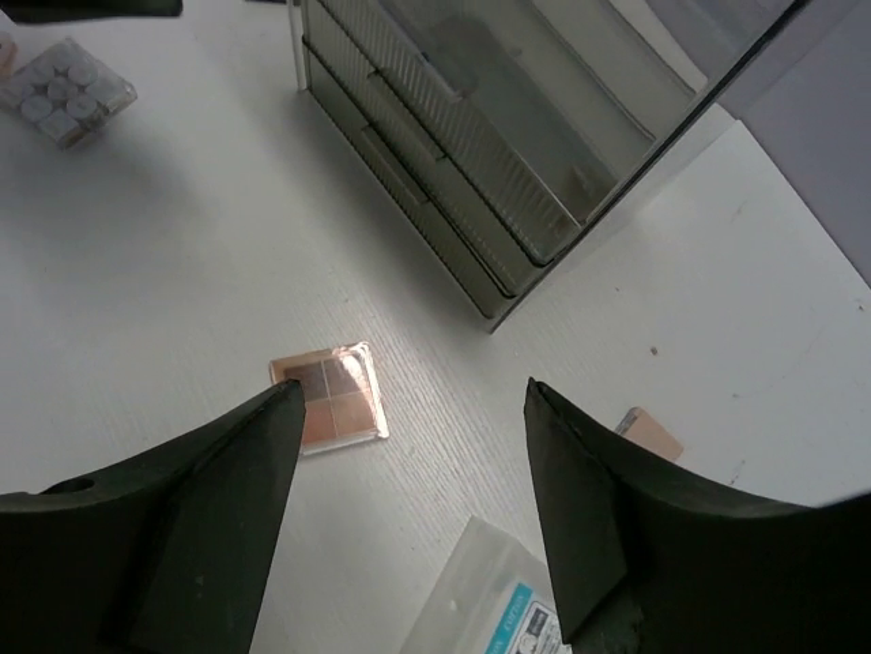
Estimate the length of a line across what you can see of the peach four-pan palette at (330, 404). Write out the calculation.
Physical span: about 6.8 cm
Edge pixels: (318, 351), (340, 448)
Span in the image = sqrt((340 - 318)^2 + (448 - 351)^2) = 99 px
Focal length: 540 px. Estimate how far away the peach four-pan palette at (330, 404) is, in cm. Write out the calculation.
Depth = focal length * physical span / span in the image = 540 * 6.8 / 99 = 37.1 cm
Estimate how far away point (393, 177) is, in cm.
39.1
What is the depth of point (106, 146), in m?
0.389
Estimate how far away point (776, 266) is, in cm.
45.4
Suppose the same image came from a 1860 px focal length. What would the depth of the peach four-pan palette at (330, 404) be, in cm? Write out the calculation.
Depth = focal length * physical span / span in the image = 1860 * 6.8 / 99 = 127.8 cm
